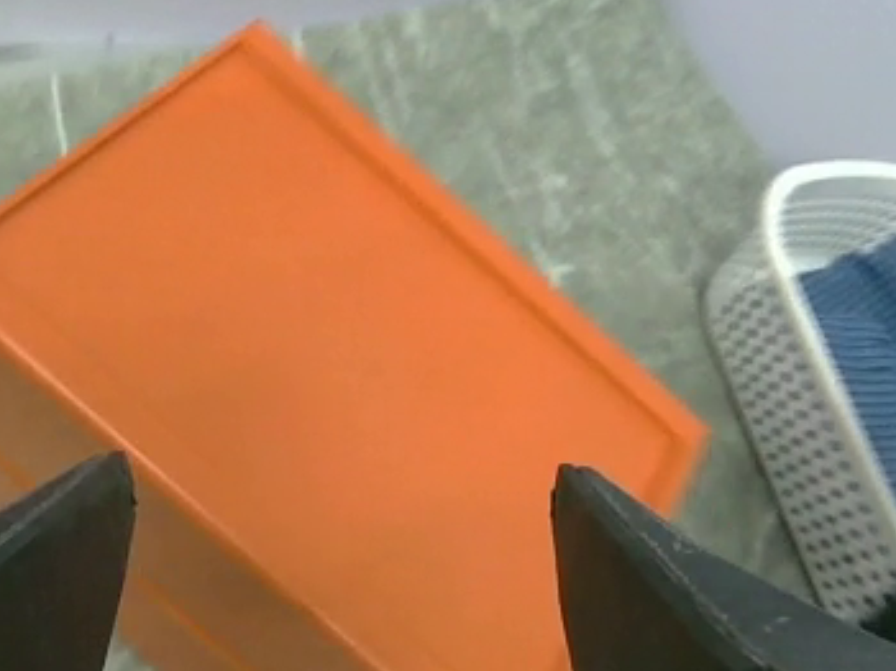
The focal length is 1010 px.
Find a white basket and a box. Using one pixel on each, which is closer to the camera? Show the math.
White basket: pixel (825, 211), depth ≈ 65.1 cm
Box: pixel (239, 295), depth ≈ 31.8 cm
Compare the depths: 31.8 < 65.1
Answer: box
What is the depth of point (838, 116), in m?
0.722
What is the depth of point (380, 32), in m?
0.616
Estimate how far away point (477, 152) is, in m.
0.608
